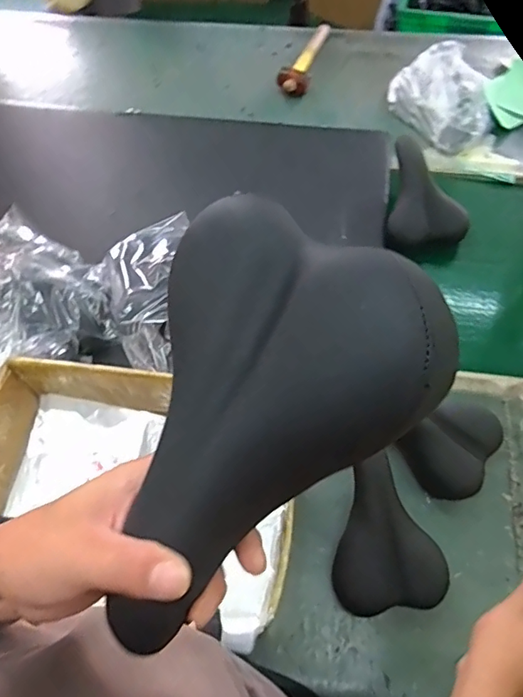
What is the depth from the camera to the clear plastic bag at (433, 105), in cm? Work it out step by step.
Edge pixels: (413, 60), (481, 141)
Actual span across the view: about 25.2 cm
Span in the image = sqrt((481 - 413)^2 + (141 - 60)^2) = 106 px
Focal length: about 510 px
Distance = focal length * actual span / span in the image = 510 * 25.2 / 106 = 121.2 cm
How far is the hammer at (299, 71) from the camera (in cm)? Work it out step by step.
Edge pixels: (322, 24), (293, 97)
Actual span across the view: about 20.8 cm
Span in the image = sqrt((322 - 293)^2 + (97 - 24)^2) = 79 px
Distance = focal length * actual span / span in the image = 510 * 20.8 / 79 = 134.3 cm
